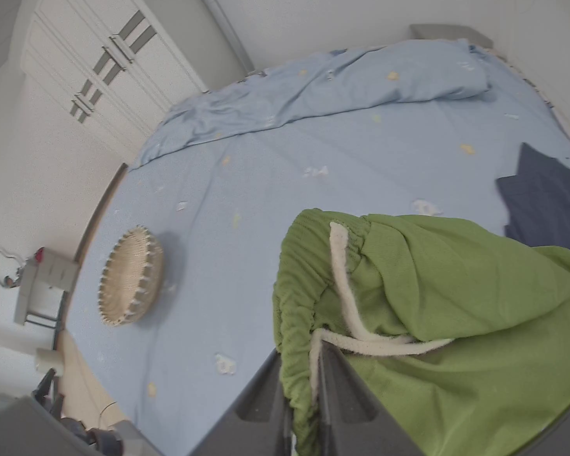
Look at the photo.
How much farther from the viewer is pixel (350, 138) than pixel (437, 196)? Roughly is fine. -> 14 centimetres
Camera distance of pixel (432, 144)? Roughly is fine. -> 34 centimetres
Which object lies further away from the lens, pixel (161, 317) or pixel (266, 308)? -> Pixel (161, 317)
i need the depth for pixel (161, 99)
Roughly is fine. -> 115 centimetres
